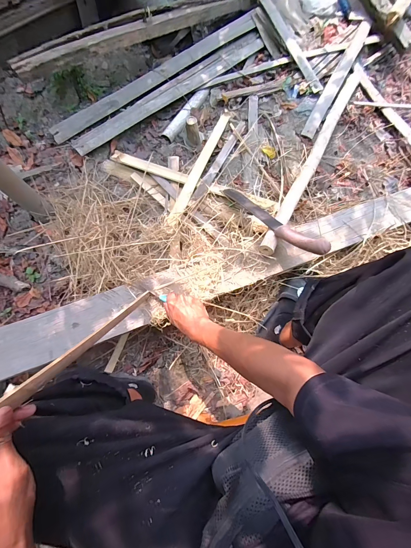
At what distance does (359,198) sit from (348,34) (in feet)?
2.557

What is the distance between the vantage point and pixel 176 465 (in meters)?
0.347

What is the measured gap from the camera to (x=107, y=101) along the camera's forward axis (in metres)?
0.981

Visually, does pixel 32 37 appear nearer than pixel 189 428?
No

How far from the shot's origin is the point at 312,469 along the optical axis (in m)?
0.290

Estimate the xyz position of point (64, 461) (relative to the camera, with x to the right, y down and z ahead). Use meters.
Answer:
(-0.157, 0.210, 0.293)

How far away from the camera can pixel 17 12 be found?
35.75 inches

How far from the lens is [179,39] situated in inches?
44.50

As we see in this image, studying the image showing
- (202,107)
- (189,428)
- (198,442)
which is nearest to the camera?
(198,442)

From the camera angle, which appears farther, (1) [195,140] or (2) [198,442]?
(1) [195,140]

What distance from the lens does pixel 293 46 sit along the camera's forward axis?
102.4cm

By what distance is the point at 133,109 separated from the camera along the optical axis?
965 mm

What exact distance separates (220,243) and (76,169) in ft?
1.870

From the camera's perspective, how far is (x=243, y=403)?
73.3 cm

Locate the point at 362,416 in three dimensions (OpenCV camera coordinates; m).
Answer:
(0.144, 0.130, 0.239)

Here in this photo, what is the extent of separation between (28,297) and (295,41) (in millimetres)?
1359

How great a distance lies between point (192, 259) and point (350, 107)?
0.908 m

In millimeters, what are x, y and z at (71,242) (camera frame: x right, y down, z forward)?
(-393, -91, 766)

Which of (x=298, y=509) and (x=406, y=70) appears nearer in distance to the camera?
(x=298, y=509)

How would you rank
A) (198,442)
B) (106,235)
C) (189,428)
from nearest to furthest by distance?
(198,442) → (189,428) → (106,235)

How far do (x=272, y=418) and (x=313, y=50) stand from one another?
133.7 centimetres

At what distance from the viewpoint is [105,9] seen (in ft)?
3.603

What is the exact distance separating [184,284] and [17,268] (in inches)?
22.99
